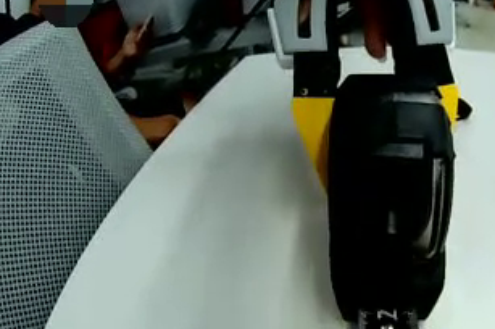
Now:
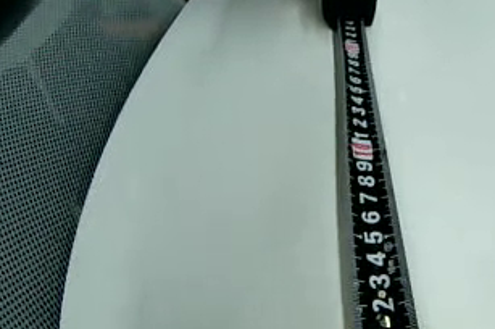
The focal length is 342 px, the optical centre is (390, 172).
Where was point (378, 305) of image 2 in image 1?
moved
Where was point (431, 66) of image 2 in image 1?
out of view
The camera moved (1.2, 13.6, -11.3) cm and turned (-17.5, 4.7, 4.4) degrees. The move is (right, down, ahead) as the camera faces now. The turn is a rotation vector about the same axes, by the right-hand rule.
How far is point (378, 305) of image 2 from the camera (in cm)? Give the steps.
Same point in image 1: it moved, so can't triangulate
Depth by eye ~ 12.7 cm
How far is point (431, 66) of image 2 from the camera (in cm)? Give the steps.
Same point in image 1: out of view, so can't triangulate
Depth by eye ~ 22.8 cm
